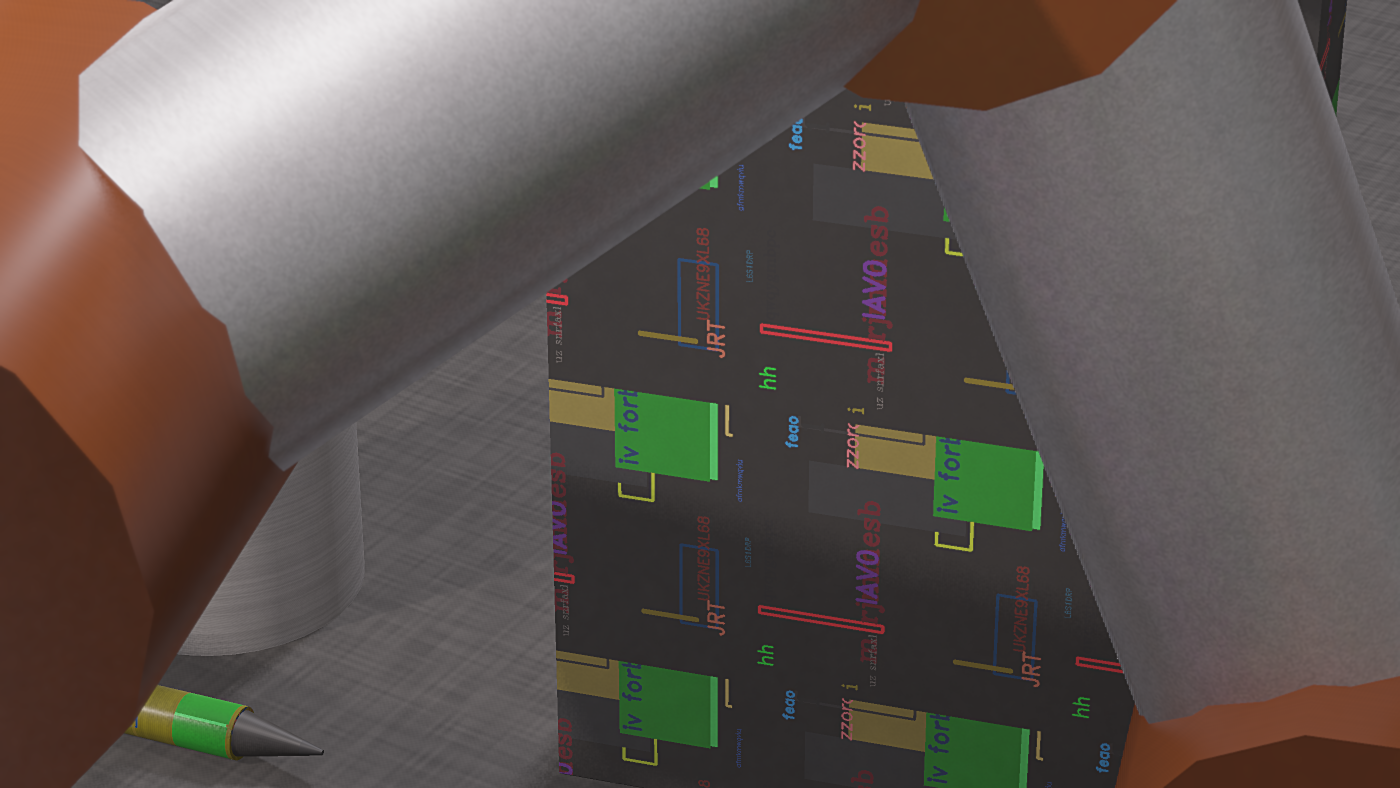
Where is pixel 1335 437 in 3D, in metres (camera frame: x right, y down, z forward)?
(0.132, 0.009, 0.766)

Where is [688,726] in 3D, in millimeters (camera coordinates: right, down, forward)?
(-3, 90, 995)

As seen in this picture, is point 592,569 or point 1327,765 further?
point 592,569

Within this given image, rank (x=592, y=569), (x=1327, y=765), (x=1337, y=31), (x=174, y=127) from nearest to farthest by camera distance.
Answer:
1. (x=174, y=127)
2. (x=1327, y=765)
3. (x=1337, y=31)
4. (x=592, y=569)

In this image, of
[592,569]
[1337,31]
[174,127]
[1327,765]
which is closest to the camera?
[174,127]

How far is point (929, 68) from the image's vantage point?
71.3cm

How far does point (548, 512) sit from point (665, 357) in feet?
0.667

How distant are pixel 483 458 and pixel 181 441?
1.762 ft

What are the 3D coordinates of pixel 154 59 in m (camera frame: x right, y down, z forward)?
(-0.098, -0.060, 0.659)

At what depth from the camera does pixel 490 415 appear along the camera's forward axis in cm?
118.3

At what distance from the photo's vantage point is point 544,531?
112.4 centimetres

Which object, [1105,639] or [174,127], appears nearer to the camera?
[174,127]

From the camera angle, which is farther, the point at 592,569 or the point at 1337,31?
the point at 592,569

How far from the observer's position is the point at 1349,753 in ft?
2.524

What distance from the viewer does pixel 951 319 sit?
909 millimetres

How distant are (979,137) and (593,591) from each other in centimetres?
27.5

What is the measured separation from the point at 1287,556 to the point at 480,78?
0.712 ft

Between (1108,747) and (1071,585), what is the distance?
5.0 cm

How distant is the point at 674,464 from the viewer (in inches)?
37.57

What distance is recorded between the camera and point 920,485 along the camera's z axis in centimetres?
93.6

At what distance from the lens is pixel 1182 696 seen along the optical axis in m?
0.799

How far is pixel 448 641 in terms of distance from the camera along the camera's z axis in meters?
1.073

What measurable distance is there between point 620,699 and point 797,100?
329 millimetres
